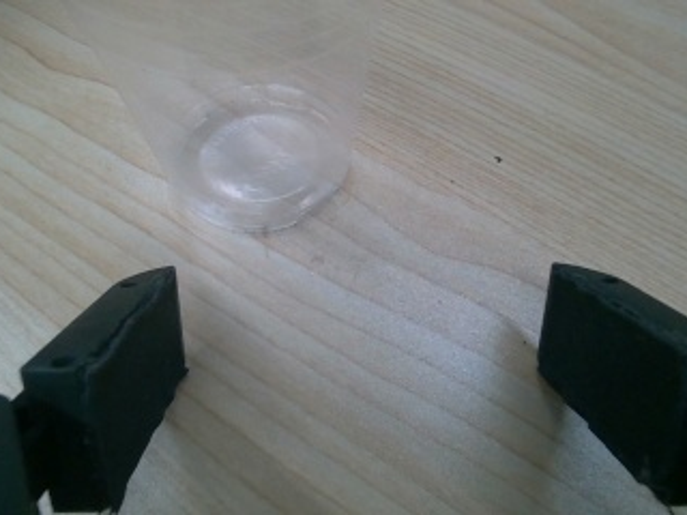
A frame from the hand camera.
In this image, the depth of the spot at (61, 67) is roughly 14.4 cm.
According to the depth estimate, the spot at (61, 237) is 11.4 cm from the camera.
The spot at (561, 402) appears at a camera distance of 9.9 cm.
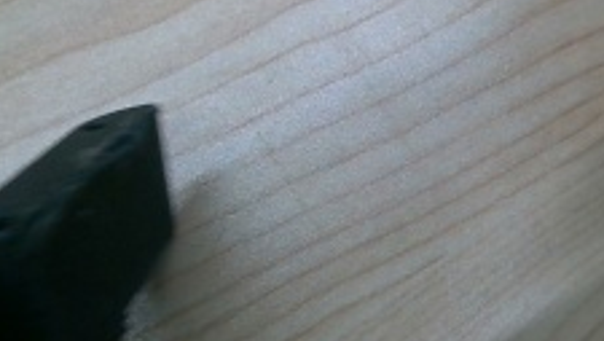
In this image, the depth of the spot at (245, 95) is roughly 10.9 cm.
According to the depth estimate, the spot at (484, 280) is 9.4 cm from the camera.
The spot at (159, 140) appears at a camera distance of 9.0 cm.
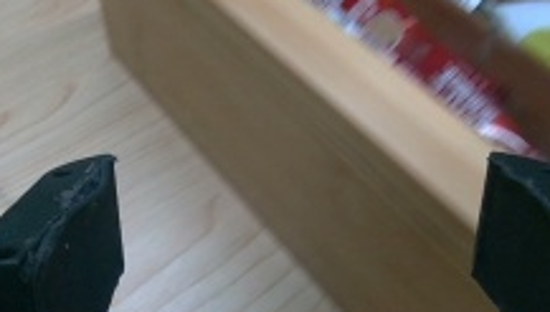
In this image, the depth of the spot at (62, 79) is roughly 26.7 cm.
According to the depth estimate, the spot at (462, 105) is 18.9 cm from the camera.
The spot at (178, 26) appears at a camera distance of 20.3 cm.
